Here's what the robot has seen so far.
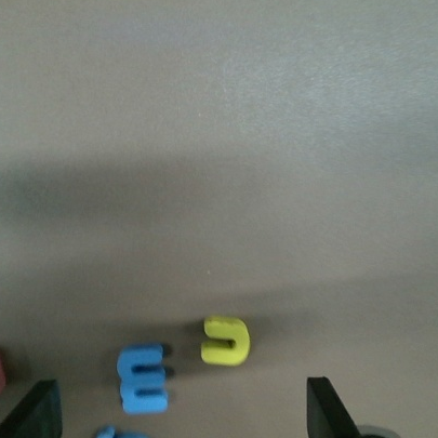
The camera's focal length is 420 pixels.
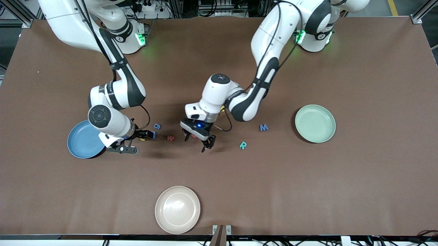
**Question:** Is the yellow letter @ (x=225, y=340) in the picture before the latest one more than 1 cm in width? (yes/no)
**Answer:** yes

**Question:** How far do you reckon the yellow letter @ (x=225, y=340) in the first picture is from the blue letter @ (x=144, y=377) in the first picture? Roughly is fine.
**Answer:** 5 cm

